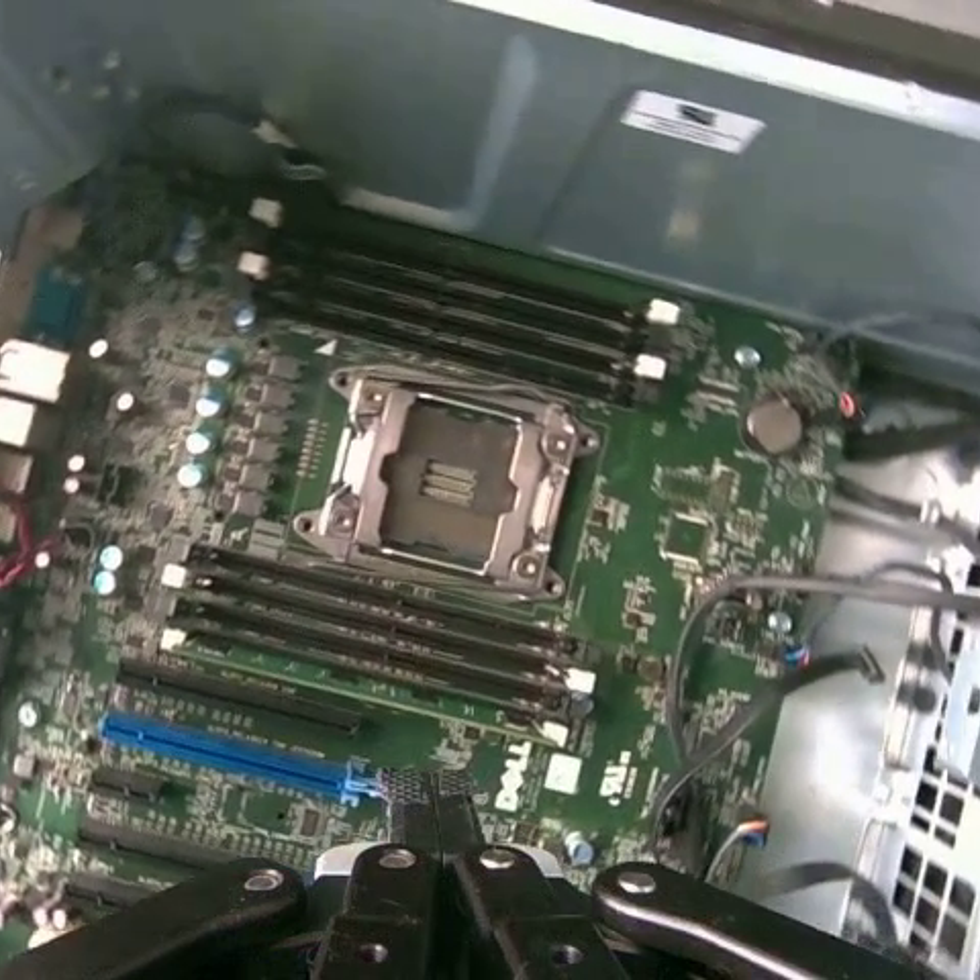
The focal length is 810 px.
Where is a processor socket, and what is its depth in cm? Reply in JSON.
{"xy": [448, 484], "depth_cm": 30.0}
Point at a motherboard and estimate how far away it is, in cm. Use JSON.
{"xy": [403, 491], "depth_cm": 29.9}
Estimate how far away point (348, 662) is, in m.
0.298
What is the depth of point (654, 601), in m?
0.302
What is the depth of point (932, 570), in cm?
31.5
